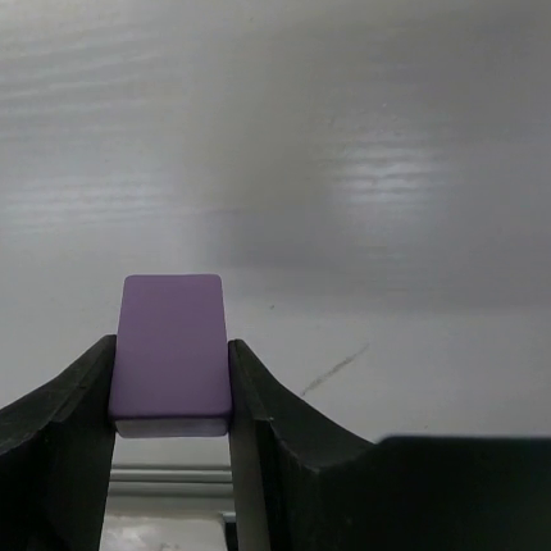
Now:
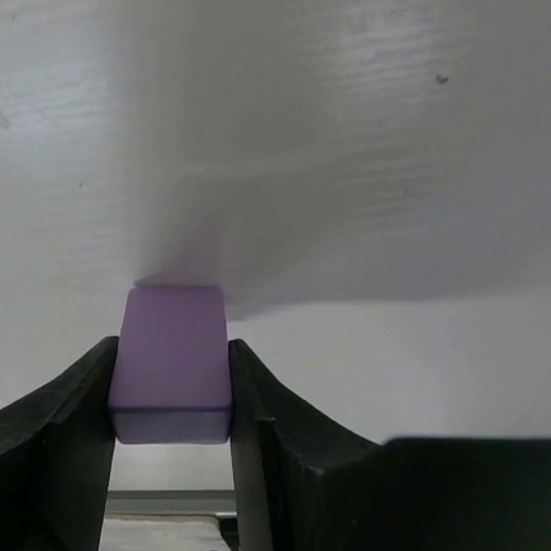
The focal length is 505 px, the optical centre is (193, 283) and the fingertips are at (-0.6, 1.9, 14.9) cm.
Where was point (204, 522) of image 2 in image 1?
[208, 518]
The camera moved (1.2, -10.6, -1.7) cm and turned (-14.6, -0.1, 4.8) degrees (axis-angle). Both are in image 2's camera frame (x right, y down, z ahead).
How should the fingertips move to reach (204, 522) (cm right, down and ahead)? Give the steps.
In image 1: (208, 518)
Lens distortion: small
With the camera's turn undone = (208, 518) rotated by (14.6, 0.1, -4.8) degrees = (221, 374)
Disparity in y = 374 - 522 = -148 px
Pixels from centre = 374 - 283 = 91 px
Depth = (focal length × move down - pixels from centre × move ahead) / disparity = (505 × (-10.6) - 91 × (-1.7)) / (-148) = (-5353 - (-154.7)) / (-148) = -5198.3 / (-148) = 35.1 cm
Right of the camera = (x - centre x) × depth / focal length = (204 - 193) × 35.1 / 505 = 0.8 cm
Down from the camera = (y - centre y) × depth / focal length = (522 - 283) × 35.1 / 505 = 16.6 cm
Offset = (right, down, depth) - fingertips = (0.8, 16.6, 35.1) - (-0.6, 1.9, 14.9) = (1.4, 14.7, 20.2) cm
Between the fingers? no
